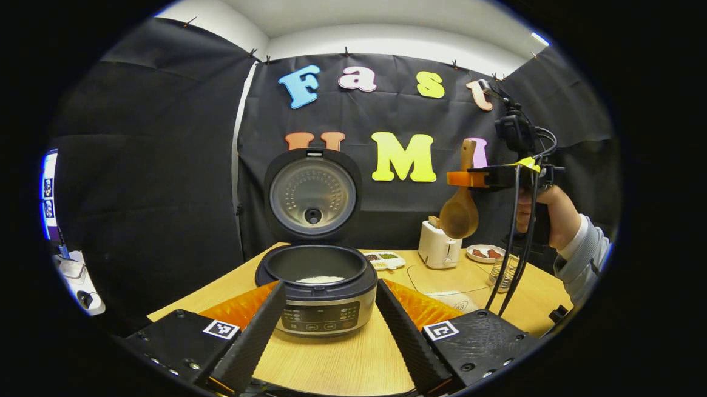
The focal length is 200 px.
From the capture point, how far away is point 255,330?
0.067m

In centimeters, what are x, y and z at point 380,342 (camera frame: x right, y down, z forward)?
(5.3, 27.8, 24.2)

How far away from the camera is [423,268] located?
23.25 inches

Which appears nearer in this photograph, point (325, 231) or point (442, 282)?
point (325, 231)

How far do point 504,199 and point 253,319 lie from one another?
3.749 ft

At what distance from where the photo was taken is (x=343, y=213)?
1.409 feet

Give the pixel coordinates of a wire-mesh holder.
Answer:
(500, 273)

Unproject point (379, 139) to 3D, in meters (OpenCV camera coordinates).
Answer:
(0.131, -0.330, 0.907)

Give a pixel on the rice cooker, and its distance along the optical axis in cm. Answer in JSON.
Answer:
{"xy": [321, 294], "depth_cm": 22.6}

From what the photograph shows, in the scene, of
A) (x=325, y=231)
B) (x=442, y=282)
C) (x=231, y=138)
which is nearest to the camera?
(x=325, y=231)

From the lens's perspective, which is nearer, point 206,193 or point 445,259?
point 445,259

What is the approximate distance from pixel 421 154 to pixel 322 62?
0.850 metres

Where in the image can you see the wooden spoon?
(459, 216)

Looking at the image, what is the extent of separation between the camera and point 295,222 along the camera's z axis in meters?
0.409

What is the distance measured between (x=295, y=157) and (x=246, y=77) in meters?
0.978

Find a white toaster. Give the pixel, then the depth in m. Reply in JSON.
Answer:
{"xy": [439, 246], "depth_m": 0.567}

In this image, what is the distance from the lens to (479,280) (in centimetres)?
44.2

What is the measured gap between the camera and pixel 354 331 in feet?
0.901

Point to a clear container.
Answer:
(446, 285)

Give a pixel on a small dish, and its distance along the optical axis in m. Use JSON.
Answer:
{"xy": [383, 259], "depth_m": 0.661}

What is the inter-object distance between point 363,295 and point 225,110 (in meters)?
1.061

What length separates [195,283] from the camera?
59.7cm

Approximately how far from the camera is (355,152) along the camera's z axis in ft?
2.977
